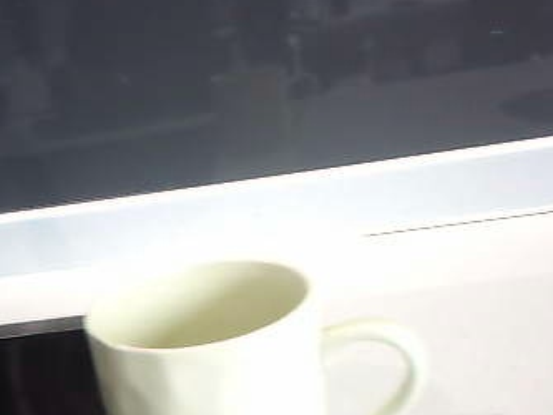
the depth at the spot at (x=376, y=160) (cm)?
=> 62.0 centimetres or so.
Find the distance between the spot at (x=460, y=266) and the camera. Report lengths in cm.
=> It's roughly 52.6 centimetres from the lens.
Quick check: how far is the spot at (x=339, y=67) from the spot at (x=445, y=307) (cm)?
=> Somewhere around 22.3 centimetres.
